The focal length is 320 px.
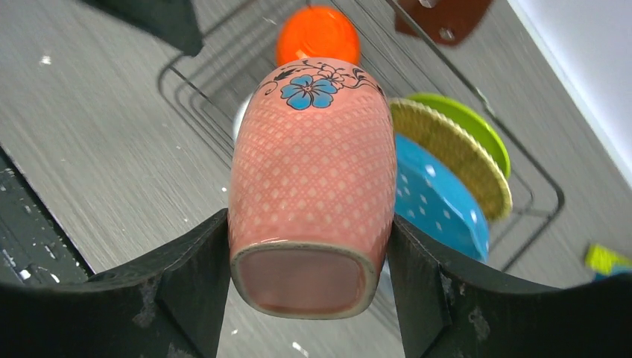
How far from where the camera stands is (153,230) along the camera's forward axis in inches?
16.19

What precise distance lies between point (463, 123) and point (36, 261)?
0.524 m

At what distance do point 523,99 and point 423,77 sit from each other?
6.43 inches

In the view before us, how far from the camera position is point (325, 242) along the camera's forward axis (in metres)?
0.102

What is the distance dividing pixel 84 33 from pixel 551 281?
0.739 m

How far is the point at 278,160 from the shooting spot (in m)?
0.116

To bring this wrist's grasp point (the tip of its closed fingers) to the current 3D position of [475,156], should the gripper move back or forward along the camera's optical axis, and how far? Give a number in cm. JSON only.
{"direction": "forward", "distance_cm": 14.6}

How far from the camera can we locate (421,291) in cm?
9.1

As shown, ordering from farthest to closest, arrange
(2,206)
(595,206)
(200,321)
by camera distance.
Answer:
(595,206)
(2,206)
(200,321)

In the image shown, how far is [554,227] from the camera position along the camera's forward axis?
48.3 cm

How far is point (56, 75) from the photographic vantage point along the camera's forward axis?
0.406 m

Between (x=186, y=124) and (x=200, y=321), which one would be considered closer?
(x=200, y=321)

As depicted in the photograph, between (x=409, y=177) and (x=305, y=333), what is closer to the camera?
(x=409, y=177)

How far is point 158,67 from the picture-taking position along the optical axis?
0.423 m

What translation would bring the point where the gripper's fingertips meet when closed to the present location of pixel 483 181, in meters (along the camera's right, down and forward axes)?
(0.168, -0.015, 0.171)

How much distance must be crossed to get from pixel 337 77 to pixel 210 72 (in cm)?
34.1

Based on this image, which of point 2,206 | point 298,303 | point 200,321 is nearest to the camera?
point 200,321

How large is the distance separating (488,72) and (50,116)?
607 millimetres

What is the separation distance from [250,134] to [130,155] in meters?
0.354

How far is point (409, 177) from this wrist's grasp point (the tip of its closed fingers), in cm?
14.2

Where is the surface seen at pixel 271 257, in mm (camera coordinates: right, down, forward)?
(-15, 26, 107)

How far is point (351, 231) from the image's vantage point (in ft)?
0.347

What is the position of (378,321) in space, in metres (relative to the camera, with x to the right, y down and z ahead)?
(0.084, 0.194, 0.441)

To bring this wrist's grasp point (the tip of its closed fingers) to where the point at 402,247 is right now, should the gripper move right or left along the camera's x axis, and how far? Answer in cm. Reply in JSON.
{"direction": "right", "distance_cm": 3.2}

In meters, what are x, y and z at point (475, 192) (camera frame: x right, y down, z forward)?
(0.174, 0.013, 0.355)

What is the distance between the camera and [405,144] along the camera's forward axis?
0.274 metres
